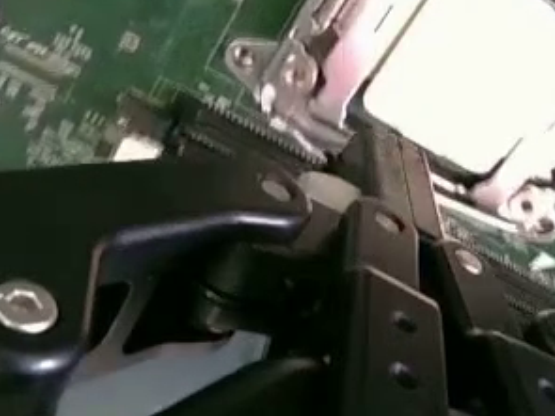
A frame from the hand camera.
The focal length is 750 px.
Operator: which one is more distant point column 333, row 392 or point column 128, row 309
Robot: Point column 128, row 309.
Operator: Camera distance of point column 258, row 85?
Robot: Point column 258, row 85 sits about 18.5 centimeters away.
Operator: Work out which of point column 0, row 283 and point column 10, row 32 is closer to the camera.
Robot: Point column 0, row 283 is the nearer one.
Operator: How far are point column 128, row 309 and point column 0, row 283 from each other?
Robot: Looks like 2.6 centimeters.
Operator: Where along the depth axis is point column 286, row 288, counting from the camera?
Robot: Roughly 11.2 centimeters from the viewpoint.
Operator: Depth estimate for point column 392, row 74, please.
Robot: That's 17.4 centimeters.
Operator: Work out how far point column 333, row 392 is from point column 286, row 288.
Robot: Close to 3.4 centimeters.
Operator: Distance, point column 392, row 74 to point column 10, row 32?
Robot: Around 9.3 centimeters, point to point.
